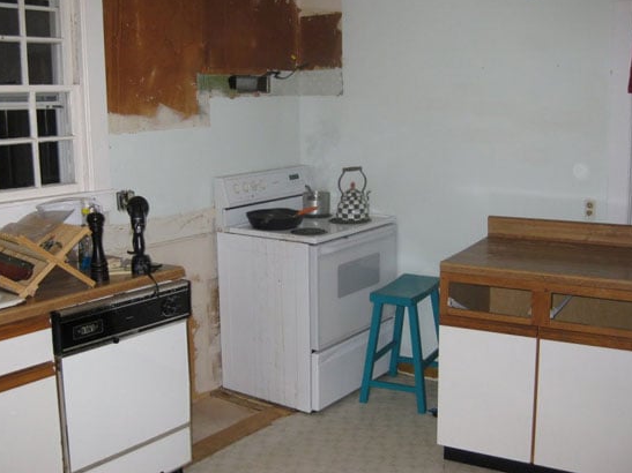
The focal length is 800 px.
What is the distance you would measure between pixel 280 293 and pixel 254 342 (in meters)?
0.35

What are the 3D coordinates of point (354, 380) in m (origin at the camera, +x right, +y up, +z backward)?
(0.21, -0.79, -4.40)

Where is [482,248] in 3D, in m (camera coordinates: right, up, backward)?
(0.78, -0.06, -3.73)

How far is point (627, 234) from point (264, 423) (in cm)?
199

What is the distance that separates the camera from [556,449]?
10.8 ft

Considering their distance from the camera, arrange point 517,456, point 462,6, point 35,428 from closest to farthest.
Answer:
point 35,428 → point 517,456 → point 462,6

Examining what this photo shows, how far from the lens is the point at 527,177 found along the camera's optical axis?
4164 mm

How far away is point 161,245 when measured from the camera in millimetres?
4029

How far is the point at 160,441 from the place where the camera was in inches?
132

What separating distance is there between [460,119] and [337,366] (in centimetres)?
149

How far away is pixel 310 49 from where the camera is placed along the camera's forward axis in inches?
188

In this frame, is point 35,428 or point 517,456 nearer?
point 35,428

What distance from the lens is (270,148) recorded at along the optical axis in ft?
15.4

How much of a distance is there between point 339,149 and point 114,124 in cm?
150

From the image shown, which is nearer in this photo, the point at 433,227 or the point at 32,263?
the point at 32,263

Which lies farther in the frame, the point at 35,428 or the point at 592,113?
the point at 592,113

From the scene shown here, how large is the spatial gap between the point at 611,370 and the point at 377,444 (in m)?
1.19

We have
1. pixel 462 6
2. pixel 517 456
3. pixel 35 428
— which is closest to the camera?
pixel 35 428

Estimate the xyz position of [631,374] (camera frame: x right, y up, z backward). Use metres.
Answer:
(1.23, -0.54, -3.12)

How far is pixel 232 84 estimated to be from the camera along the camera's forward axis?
4.34 metres

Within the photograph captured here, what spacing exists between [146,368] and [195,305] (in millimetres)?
1053

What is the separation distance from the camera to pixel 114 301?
3075 millimetres

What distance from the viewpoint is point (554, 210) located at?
410 centimetres
